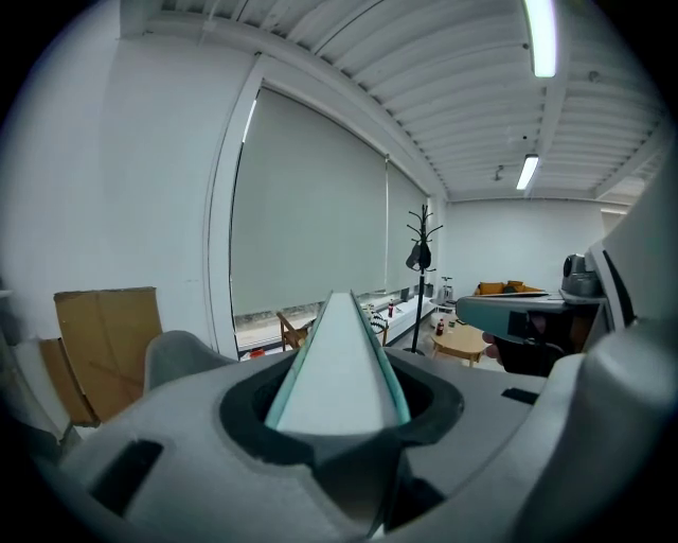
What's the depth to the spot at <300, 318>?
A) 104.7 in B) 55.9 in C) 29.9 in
B
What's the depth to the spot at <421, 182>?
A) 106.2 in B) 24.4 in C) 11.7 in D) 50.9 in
A
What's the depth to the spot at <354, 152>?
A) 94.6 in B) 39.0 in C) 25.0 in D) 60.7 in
D
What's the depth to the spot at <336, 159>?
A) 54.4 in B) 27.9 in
A
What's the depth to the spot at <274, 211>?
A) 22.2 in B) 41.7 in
B
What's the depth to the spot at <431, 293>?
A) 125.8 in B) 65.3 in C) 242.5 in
A
